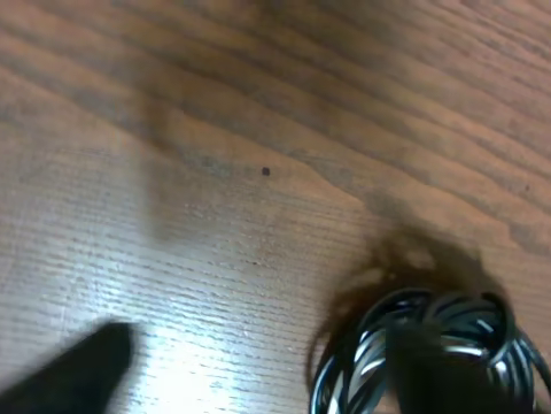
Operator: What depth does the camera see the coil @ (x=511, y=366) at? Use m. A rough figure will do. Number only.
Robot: 0.17
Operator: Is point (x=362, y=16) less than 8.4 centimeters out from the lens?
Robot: no
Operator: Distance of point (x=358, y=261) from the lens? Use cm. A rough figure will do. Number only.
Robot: 18
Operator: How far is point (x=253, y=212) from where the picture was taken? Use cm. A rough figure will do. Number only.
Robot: 16
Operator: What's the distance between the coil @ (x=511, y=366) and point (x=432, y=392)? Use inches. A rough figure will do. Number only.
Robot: 5
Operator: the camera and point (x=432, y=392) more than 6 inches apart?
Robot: no
